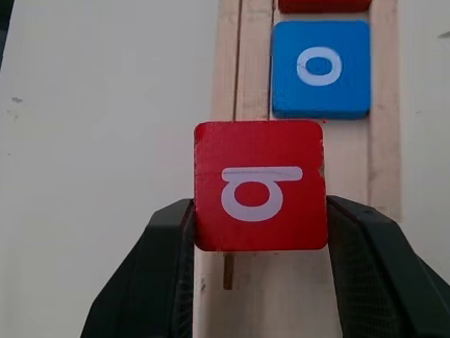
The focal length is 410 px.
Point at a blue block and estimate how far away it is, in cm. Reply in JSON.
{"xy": [321, 64], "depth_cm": 14.4}
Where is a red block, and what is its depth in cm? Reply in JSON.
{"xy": [258, 168], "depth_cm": 9.9}
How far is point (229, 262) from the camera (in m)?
0.14
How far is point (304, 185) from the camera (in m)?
0.10
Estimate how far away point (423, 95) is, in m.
0.15
